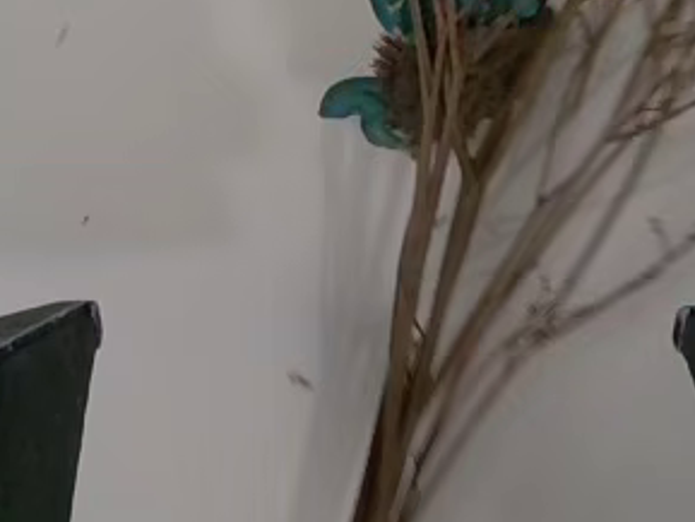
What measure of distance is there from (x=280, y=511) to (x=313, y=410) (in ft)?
0.068

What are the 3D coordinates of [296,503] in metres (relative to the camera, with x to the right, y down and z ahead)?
(-0.010, 0.048, 0.187)

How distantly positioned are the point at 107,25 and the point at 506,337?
0.108 meters

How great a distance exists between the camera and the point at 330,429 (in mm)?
190

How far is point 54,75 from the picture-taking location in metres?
0.197

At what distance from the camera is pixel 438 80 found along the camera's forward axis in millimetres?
184

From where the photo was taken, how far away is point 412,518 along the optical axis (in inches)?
7.45

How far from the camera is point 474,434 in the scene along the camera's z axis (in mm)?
194

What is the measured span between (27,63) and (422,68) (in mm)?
83

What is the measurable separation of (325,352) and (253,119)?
5.2 centimetres

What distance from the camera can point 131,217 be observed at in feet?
0.635

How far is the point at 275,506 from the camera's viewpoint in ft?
0.610

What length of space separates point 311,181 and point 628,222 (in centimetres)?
6.9

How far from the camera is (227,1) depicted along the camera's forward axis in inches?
8.09

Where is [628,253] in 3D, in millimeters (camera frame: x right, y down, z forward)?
(60, -2, 205)

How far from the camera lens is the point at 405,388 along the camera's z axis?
190 mm

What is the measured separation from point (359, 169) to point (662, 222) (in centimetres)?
6.7

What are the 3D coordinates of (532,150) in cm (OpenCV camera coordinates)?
(4.0, -2.4, 20.6)
